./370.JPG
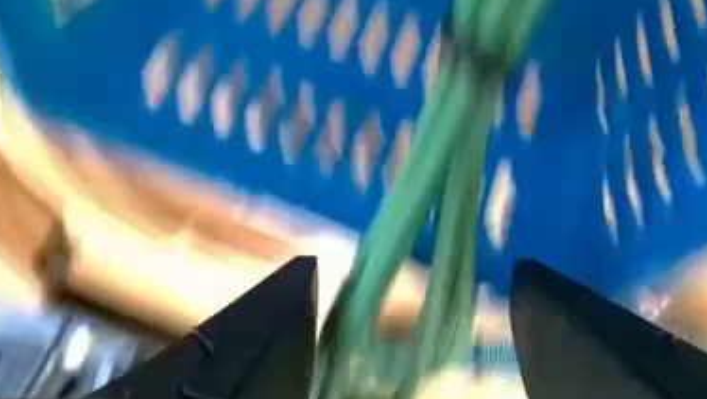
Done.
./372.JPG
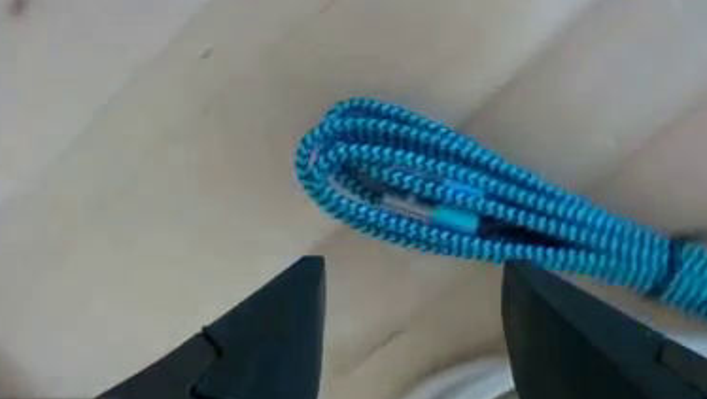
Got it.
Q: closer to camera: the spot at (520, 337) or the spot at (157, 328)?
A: the spot at (520, 337)
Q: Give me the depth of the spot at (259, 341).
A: 7.3 centimetres
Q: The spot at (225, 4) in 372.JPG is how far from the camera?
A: 14.3 centimetres
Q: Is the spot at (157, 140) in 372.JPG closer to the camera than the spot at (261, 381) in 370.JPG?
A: no
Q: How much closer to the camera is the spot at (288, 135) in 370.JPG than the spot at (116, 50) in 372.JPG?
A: 3.0 centimetres
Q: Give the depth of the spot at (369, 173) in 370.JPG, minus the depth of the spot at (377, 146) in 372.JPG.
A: -2.3 centimetres
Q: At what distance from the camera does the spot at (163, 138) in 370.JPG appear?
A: 11.0 centimetres
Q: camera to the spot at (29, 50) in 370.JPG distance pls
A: 9.9 centimetres
